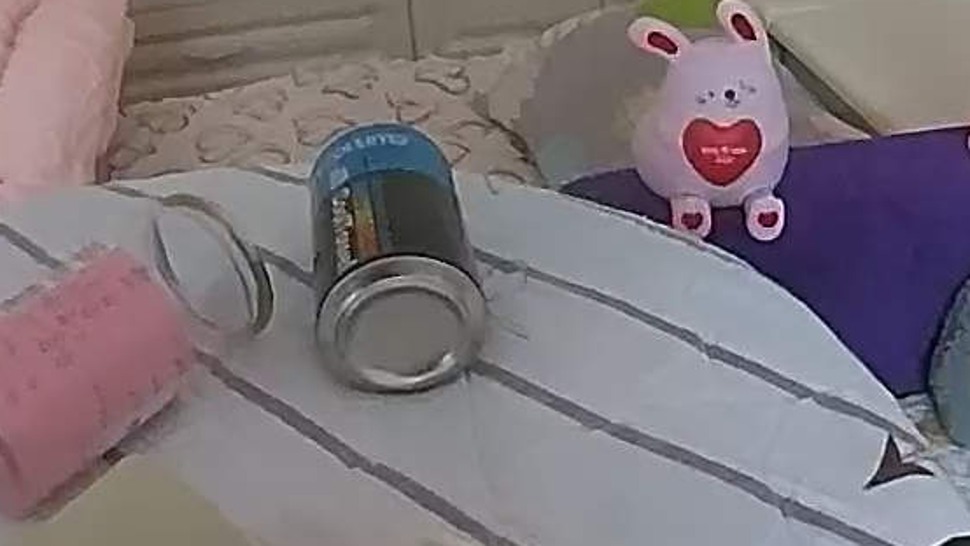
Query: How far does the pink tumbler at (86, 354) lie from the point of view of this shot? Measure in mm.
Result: 370 millimetres
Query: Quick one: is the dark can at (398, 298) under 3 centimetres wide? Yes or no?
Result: no
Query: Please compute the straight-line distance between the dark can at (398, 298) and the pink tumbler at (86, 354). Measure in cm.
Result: 11.6 centimetres
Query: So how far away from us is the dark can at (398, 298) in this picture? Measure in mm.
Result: 399 millimetres
